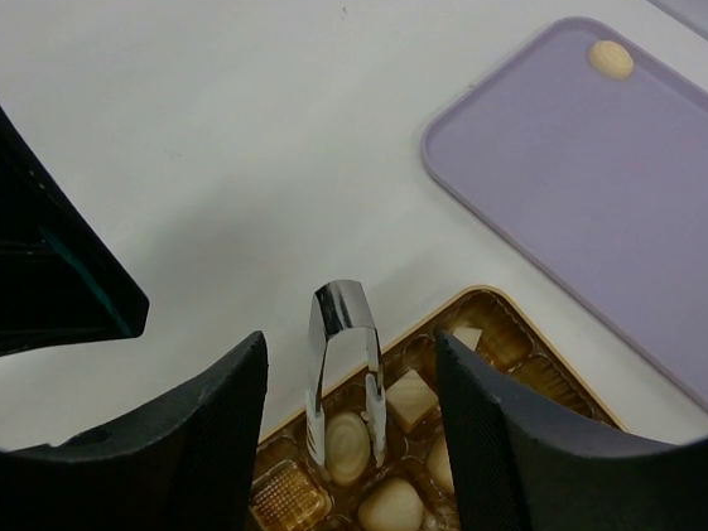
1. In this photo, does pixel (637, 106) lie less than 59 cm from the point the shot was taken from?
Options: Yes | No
Yes
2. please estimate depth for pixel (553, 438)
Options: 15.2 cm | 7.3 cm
7.3 cm
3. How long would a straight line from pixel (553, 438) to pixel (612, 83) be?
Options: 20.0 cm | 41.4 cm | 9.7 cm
41.4 cm
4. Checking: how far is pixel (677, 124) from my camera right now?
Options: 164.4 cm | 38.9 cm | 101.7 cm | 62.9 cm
38.9 cm
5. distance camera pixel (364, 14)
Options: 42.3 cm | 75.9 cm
42.3 cm
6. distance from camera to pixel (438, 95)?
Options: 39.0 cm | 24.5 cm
39.0 cm
